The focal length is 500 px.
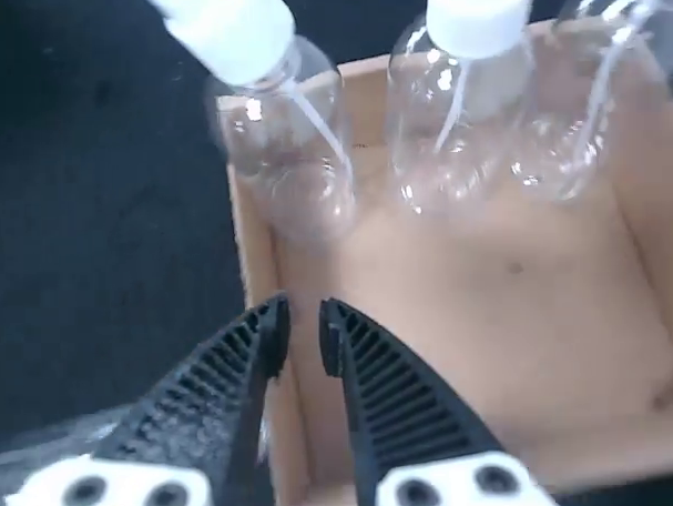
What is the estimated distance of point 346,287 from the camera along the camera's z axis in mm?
221

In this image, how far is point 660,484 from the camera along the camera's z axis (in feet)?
0.59

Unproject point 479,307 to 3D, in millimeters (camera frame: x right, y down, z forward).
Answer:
(61, 23, 210)

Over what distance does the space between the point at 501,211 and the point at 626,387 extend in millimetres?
86

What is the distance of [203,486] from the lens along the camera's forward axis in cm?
7.5

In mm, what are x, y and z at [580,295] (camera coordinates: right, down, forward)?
(101, 18, 205)

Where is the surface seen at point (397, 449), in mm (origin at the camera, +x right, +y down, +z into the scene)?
(11, 36, 91)

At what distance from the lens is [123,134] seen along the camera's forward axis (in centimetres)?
25.0

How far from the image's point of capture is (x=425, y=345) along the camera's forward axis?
0.684ft

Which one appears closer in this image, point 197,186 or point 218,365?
point 218,365

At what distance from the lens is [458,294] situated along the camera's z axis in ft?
0.70

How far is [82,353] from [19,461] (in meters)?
0.05

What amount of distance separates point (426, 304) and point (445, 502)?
13.6 centimetres

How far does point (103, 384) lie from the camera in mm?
218

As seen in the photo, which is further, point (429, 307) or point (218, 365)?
point (429, 307)

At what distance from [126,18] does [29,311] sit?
0.16 meters

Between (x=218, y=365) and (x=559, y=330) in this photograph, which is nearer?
(x=218, y=365)

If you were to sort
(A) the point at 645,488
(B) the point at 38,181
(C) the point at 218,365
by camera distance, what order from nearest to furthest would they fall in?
(C) the point at 218,365 < (A) the point at 645,488 < (B) the point at 38,181

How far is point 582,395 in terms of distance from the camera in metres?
0.20

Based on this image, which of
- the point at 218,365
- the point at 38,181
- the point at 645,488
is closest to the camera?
the point at 218,365

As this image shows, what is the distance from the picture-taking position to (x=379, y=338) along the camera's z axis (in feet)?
0.39

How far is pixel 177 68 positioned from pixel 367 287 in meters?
0.15

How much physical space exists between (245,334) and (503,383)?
0.13 metres
